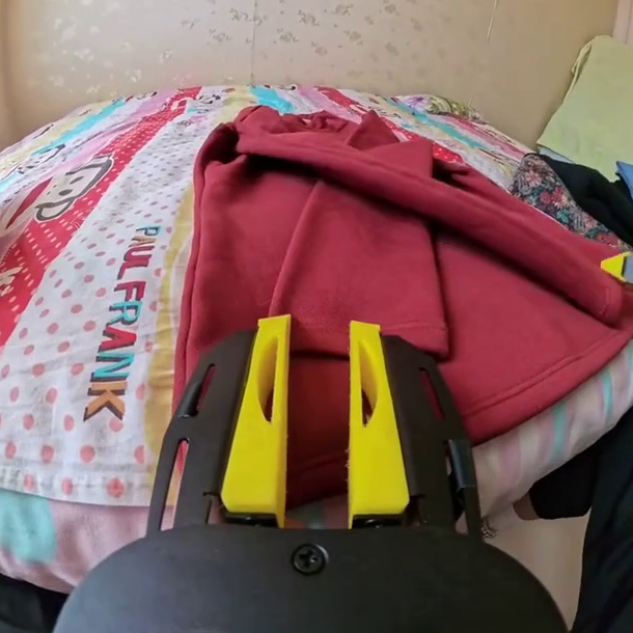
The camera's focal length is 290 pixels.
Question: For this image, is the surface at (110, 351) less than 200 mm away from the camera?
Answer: yes

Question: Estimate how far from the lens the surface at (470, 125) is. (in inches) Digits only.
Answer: 46.8

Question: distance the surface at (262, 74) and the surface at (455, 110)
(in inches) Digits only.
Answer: 39.8

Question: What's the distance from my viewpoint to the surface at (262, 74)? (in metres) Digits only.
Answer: 1.177

